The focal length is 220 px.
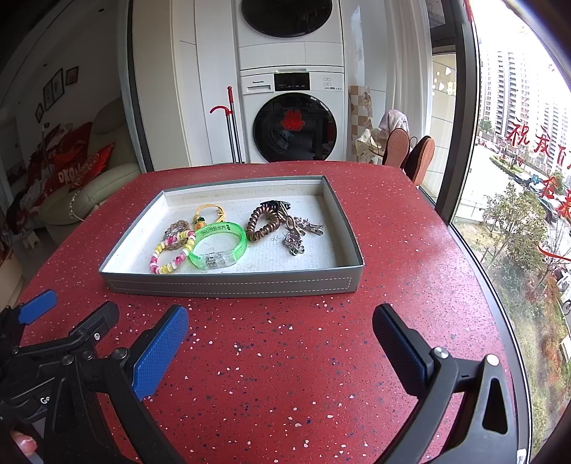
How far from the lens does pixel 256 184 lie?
352 mm

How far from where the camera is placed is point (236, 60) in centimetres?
92.6

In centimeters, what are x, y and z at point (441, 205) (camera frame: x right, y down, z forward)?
(80.8, -19.1, 86.7)

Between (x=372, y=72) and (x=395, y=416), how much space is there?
1.504 m

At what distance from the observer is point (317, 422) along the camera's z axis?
4.52 inches

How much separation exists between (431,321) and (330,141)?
1.232 m

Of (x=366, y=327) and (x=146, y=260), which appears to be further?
(x=146, y=260)

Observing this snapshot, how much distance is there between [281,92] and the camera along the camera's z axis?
1026mm

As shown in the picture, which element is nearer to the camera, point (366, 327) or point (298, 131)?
point (366, 327)

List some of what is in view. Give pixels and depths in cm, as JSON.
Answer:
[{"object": "table", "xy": [286, 357], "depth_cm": 16.0}, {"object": "jewelry", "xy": [228, 237], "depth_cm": 27.9}, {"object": "tray", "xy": [232, 284], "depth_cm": 19.4}]

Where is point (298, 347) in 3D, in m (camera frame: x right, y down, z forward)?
(0.016, 0.085, 0.166)

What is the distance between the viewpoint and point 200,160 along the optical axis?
1194 mm

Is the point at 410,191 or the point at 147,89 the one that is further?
the point at 147,89

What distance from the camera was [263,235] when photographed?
259 mm

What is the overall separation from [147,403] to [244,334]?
111 mm

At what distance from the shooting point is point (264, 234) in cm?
26.2

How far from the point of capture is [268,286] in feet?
0.644

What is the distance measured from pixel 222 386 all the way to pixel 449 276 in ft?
0.868
